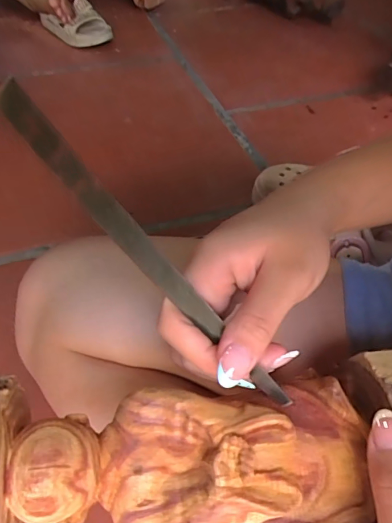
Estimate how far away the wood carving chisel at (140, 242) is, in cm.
18.6
